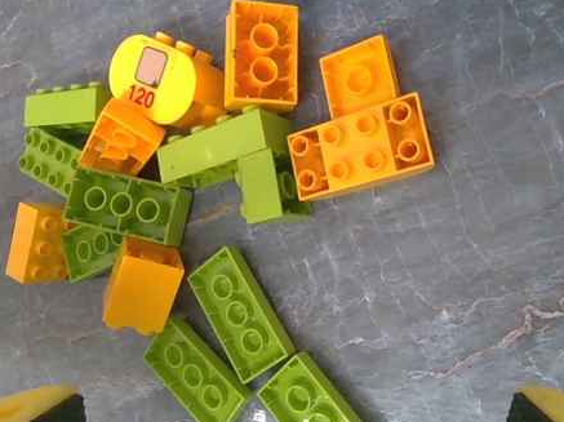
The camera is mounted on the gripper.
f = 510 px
Operator: From the camera's view, does the gripper sit left or right of the green lego at x=186, y=364?
Robot: right
Operator: Which lateral direction should the large orange lego at x=149, y=271 be displaced in so that it is horizontally centred in the frame, the camera remaining stationary?
Robot: right
Operator: in the photo, does the green lego at x=186, y=364 have to go down or up to get to the large orange lego at x=149, y=271?
Robot: up
